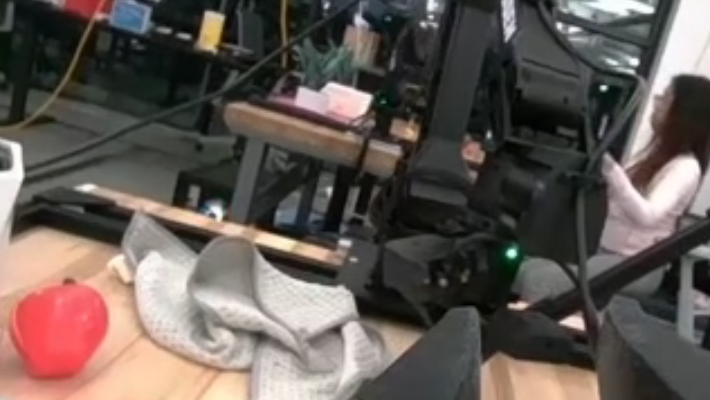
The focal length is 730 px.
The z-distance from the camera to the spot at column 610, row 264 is 79.2 centimeters.
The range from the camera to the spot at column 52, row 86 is 472.7 centimeters.
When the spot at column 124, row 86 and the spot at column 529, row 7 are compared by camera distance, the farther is the spot at column 124, row 86.
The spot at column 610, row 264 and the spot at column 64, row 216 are 58.8 centimeters apart.
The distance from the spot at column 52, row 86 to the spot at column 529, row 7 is 457.7 centimeters.
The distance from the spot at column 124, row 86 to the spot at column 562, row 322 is 430.9 centimeters.
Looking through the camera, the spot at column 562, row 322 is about 84.3 centimeters away.
